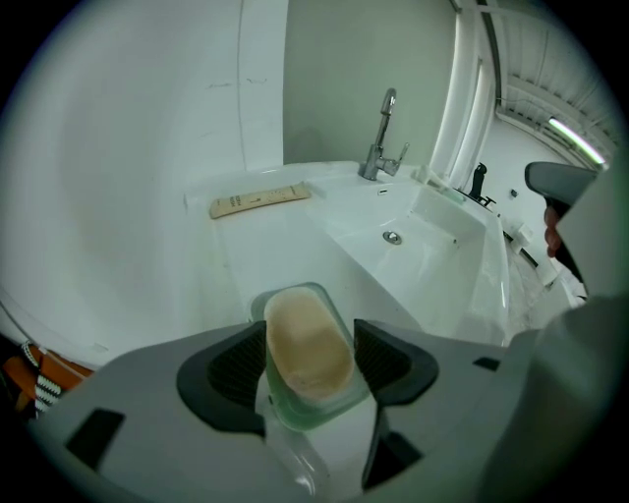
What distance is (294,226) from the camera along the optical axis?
24.7 cm

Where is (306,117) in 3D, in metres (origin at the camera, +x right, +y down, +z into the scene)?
(-0.028, -0.486, 0.430)

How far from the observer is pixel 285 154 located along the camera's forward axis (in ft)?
1.62

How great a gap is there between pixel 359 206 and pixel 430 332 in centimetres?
35.6

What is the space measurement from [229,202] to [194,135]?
6.20 inches

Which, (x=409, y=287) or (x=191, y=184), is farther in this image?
(x=409, y=287)

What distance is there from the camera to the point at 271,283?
6.48 inches

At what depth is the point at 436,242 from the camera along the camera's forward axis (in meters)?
0.45

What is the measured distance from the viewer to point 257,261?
186 millimetres

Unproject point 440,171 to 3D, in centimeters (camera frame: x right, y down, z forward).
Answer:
(121.7, -76.6, 106.3)

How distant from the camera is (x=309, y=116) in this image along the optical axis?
0.43 meters

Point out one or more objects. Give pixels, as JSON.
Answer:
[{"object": "pale green dish", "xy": [299, 411]}, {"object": "soap", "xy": [307, 344]}]

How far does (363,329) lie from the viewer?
0.08 metres

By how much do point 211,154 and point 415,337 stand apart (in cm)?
39.2

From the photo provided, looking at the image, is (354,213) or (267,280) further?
(354,213)

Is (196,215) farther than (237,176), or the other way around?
(237,176)

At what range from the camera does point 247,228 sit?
23.2cm

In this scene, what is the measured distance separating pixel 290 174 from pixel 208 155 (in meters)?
0.18
